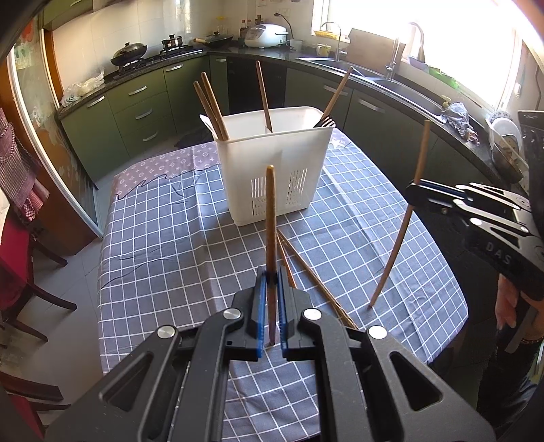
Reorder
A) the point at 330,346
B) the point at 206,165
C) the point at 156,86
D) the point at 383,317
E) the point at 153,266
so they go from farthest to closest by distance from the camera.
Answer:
the point at 156,86 → the point at 206,165 → the point at 153,266 → the point at 383,317 → the point at 330,346

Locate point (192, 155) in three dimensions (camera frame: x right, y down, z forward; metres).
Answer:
(-0.175, -0.153, 0.434)

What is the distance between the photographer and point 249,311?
0.084 m

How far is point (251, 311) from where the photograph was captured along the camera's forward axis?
0.275ft

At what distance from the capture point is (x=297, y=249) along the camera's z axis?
305 mm

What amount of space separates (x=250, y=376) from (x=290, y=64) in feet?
3.876

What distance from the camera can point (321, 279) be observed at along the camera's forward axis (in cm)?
27.8

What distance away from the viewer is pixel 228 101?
1.457m

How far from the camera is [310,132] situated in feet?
0.717

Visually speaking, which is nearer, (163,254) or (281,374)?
(281,374)

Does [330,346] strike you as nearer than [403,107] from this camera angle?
Yes

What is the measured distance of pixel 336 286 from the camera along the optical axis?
27.2 cm

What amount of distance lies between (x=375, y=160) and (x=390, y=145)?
0.395 feet

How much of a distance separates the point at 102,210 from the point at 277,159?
1.622 m

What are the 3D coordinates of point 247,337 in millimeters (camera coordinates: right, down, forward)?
(-9, 44, 72)

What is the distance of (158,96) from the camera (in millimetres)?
1242

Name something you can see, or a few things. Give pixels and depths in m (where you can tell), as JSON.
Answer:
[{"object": "fork", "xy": [324, 121], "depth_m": 0.238}, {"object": "white plastic utensil holder", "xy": [273, 160]}, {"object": "grey checked cloth", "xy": [163, 238], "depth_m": 0.309}]

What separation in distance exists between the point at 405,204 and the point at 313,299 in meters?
0.284
